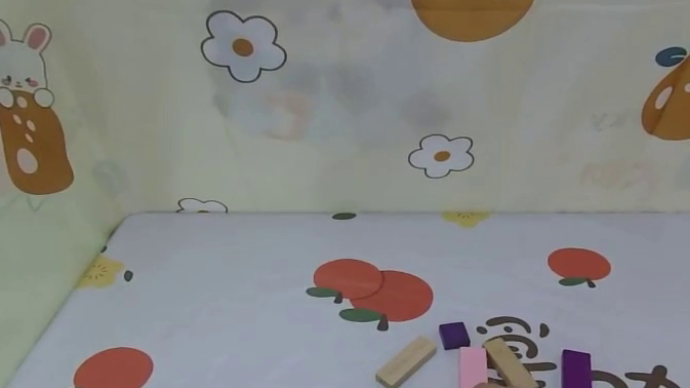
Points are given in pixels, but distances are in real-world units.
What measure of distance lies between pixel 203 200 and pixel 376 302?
334 millimetres

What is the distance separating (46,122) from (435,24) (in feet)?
1.53

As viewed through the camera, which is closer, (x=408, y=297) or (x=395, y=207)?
(x=408, y=297)

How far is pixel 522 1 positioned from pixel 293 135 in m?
0.32

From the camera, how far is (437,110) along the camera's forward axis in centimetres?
63.4

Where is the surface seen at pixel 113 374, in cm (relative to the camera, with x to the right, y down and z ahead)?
(-25.4, 22.1, 56.8)

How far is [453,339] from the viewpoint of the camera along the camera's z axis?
557 millimetres

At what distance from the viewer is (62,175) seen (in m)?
0.65

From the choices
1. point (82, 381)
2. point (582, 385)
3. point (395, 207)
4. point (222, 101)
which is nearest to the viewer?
point (582, 385)

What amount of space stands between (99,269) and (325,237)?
307 mm

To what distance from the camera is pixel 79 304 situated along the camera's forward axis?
0.66 meters

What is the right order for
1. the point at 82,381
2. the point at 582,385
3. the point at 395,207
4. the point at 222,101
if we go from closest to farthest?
the point at 582,385 → the point at 82,381 → the point at 222,101 → the point at 395,207

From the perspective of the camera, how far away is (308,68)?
60.6cm

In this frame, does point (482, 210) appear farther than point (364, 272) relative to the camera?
Yes

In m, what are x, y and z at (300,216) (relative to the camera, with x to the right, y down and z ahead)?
(-0.069, 0.040, 0.805)

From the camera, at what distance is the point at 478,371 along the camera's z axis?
51.6 cm

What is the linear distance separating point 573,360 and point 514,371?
0.228 ft

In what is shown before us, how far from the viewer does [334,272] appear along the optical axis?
0.68 m

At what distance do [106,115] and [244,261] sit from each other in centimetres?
26.7

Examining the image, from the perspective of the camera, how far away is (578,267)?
2.108ft

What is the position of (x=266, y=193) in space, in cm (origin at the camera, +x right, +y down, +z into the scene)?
(-11.6, 0.1, 77.2)

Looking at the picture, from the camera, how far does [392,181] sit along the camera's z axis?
2.390ft
